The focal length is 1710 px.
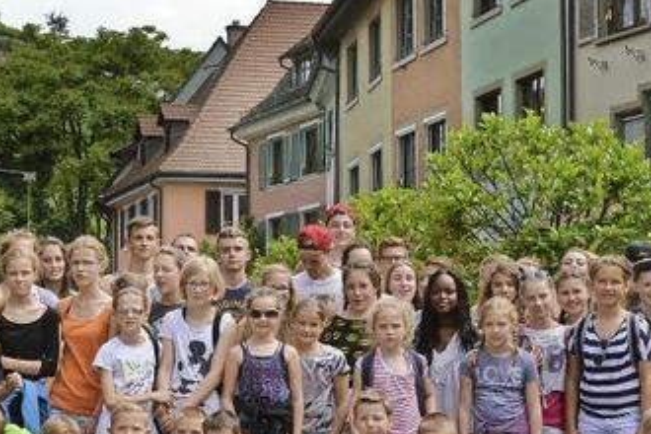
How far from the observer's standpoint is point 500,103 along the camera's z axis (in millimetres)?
29006

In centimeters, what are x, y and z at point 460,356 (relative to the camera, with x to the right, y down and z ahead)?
(83, 85, 1050)

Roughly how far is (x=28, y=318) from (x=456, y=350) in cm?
262

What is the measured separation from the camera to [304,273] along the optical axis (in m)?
11.7

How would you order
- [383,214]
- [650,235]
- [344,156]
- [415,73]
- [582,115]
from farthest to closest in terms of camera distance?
[344,156], [415,73], [582,115], [383,214], [650,235]

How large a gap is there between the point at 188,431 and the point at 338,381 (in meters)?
1.09

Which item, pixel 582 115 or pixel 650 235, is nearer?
pixel 650 235

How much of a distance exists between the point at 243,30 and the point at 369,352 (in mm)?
49066

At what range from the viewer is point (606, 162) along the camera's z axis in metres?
18.0

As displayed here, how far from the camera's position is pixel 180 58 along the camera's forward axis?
6760cm

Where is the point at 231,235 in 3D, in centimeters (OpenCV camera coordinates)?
(-64, 13, 1177)

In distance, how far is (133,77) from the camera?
65.6 metres

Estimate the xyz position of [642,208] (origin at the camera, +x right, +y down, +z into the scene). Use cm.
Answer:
(330, -9, 1799)

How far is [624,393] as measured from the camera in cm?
1015

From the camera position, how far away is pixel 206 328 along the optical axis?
10.5m

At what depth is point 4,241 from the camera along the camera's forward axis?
420 inches

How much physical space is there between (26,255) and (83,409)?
100 cm

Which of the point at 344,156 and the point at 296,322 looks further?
the point at 344,156

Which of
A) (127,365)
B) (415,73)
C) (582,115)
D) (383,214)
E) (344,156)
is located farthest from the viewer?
(344,156)

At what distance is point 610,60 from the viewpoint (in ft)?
84.1

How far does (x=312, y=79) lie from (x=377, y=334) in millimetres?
33755

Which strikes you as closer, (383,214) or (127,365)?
(127,365)

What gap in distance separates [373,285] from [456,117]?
2016 centimetres
